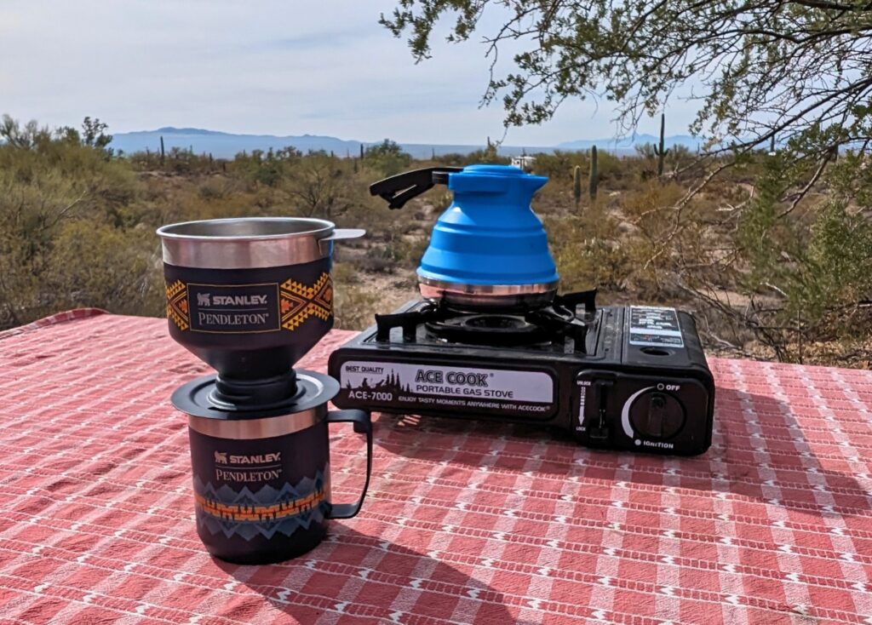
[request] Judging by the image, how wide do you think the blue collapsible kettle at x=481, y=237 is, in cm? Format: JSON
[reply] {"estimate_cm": 16.0}
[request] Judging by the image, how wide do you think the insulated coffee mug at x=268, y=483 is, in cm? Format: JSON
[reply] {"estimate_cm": 10.5}
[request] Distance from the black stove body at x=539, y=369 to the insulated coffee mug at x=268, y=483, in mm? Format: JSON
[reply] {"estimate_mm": 279}
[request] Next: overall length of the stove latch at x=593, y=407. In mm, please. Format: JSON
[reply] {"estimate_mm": 53}
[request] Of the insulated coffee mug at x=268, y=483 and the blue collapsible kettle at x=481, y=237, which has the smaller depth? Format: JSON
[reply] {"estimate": "insulated coffee mug"}
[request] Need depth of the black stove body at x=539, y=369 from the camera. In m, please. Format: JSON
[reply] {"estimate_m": 0.897}
